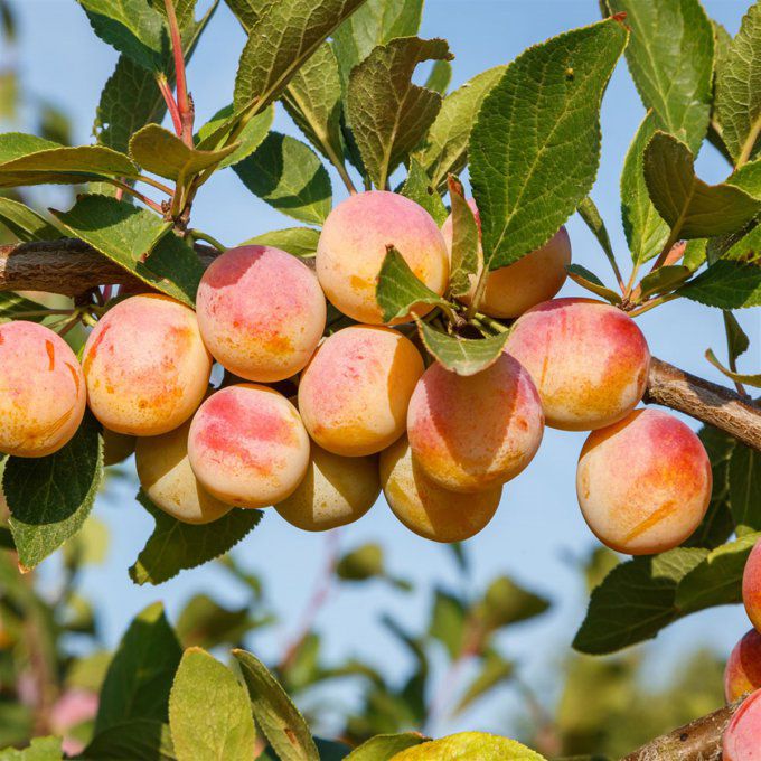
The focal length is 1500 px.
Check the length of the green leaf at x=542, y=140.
69 mm
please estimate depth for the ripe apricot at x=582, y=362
393 mm
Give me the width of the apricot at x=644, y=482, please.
37 mm
